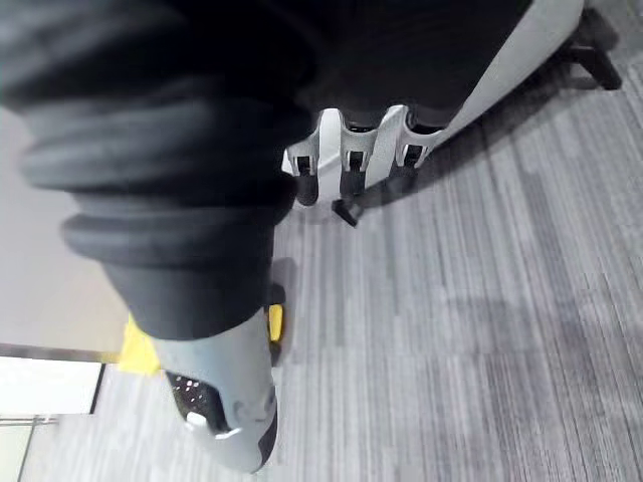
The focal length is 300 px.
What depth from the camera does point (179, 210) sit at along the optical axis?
0.045m

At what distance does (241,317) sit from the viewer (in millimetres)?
52

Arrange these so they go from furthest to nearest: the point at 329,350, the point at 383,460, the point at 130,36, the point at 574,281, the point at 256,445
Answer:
1. the point at 329,350
2. the point at 383,460
3. the point at 574,281
4. the point at 256,445
5. the point at 130,36

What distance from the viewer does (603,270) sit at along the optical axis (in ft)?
1.602

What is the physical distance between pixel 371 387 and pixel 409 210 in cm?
47.0

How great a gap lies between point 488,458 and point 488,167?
1.917ft

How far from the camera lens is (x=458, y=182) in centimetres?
73.3

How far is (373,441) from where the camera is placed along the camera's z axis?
2.318ft

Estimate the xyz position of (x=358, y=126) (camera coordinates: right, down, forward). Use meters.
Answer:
(0.018, -0.051, 0.123)

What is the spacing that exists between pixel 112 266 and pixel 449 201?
788mm

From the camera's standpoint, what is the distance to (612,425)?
42.6 centimetres

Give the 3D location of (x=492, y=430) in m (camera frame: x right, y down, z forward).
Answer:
(0.319, 0.321, 0.538)

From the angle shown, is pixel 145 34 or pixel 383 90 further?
pixel 383 90

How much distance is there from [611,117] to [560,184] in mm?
138

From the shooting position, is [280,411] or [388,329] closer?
[388,329]

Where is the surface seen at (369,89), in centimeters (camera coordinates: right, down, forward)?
(1.3, -3.8, 7.2)

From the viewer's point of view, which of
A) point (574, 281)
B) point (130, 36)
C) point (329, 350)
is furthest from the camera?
point (329, 350)

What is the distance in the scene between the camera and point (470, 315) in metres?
0.625

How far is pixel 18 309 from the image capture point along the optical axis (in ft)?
2.792

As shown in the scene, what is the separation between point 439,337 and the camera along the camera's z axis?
0.661m

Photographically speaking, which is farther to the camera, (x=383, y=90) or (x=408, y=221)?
(x=408, y=221)

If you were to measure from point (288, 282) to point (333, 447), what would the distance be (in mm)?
567

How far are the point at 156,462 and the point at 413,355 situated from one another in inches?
63.44
